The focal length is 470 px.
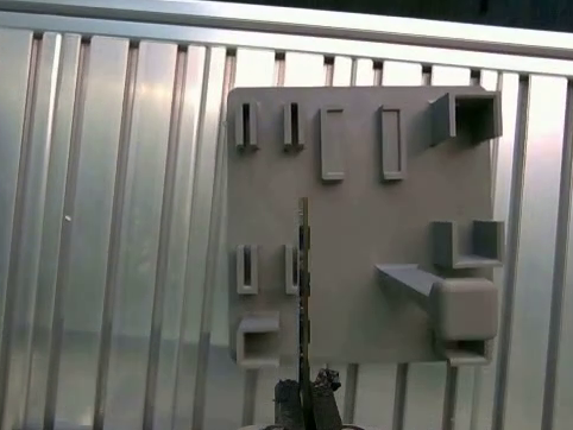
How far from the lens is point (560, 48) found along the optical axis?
38.2 centimetres

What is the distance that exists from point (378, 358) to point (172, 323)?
0.164 metres

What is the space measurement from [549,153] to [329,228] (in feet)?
0.619

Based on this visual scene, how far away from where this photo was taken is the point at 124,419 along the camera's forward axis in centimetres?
37.3

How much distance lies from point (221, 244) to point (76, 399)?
17.0 cm

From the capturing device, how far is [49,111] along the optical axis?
37.0 centimetres

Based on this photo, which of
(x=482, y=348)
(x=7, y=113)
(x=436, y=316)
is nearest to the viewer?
(x=436, y=316)

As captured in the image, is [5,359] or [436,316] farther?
[5,359]

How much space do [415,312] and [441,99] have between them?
0.165m

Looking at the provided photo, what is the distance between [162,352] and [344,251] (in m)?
0.165

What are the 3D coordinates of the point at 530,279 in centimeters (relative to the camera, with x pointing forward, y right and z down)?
(38.1, 19.5, 5.2)

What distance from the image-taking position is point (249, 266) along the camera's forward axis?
1.166 ft

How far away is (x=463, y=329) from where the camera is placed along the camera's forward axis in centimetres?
23.3

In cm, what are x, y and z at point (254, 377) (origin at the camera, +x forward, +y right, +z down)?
(37.6, -2.5, 12.9)

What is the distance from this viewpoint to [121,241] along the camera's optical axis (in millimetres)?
372

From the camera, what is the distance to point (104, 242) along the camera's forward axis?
0.372m

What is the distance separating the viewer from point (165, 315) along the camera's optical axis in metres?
0.374

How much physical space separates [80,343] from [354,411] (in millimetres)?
225

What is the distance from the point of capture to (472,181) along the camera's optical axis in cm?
37.4

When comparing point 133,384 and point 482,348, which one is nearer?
point 482,348

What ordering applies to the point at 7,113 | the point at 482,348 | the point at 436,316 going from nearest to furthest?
the point at 436,316 → the point at 482,348 → the point at 7,113

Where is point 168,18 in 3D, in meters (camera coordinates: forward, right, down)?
(0.376, -0.096, -0.160)

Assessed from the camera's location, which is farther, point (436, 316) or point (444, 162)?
point (444, 162)
